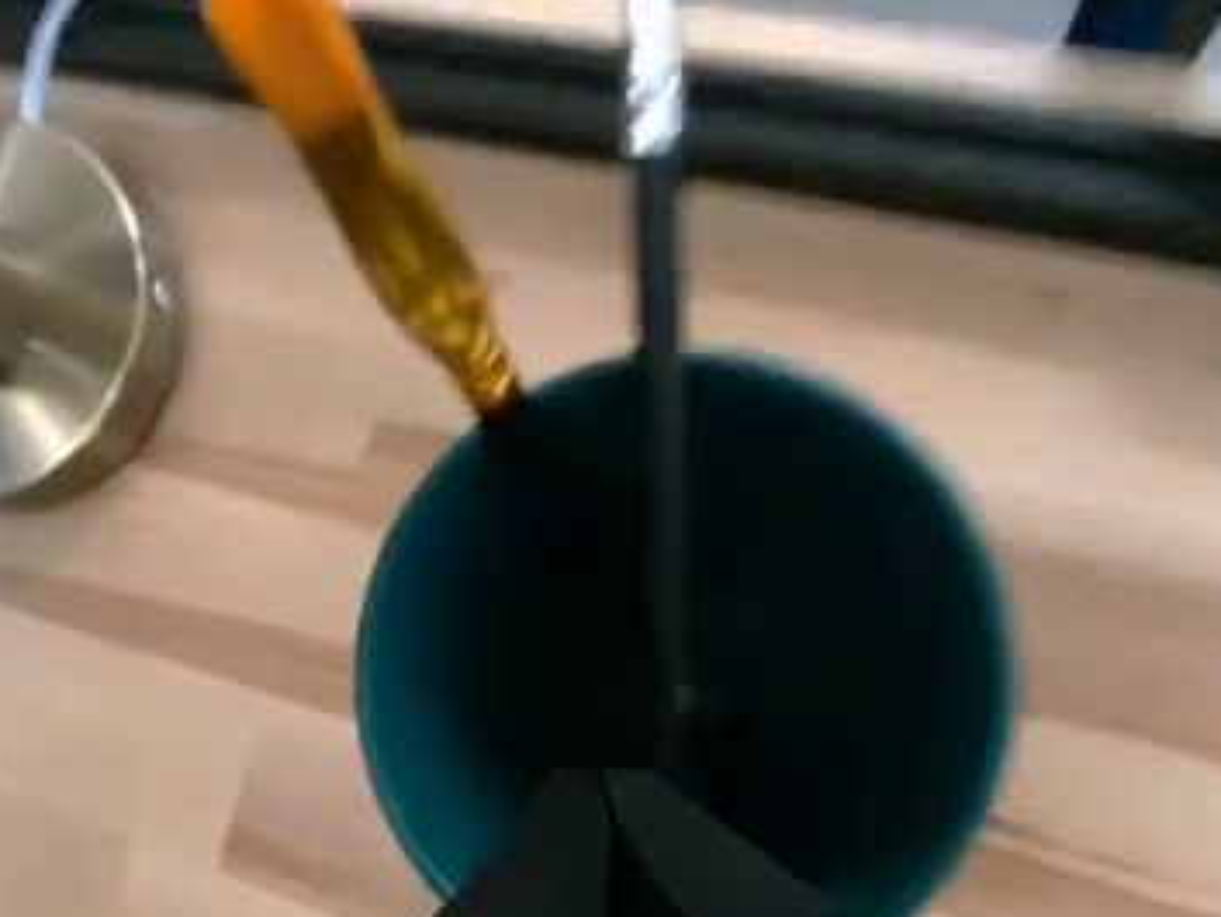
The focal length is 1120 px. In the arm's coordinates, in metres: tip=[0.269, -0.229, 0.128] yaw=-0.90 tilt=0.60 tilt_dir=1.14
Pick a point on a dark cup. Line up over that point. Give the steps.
Dark cup: at (492, 603)
Going straight down, the gripper lands at: (751, 803)
Offset right in the image: about -0.030 m
Offset up in the image: about 0.030 m
Image right, in the arm's axes = (cos(yaw), sin(yaw)) = (cos(-0.90), sin(-0.90)) = (0.622, -0.783)
Image up, in the arm's axes = (-sin(yaw), cos(yaw)) = (0.783, 0.622)
Move = offset right * image right + offset up * image up = -0.030 * (0.622, -0.783) + 0.030 * (0.783, 0.622) = (0.005, 0.042) m
New position = tip + move = (0.269, -0.229) + (0.005, 0.042) = (0.274, -0.187) m
Length of the move = sqrt(0.005^2 + 0.042^2) = 0.042 m
Lined up to begin with (within 0.02 m)? 0.042 >= 0.02, so no
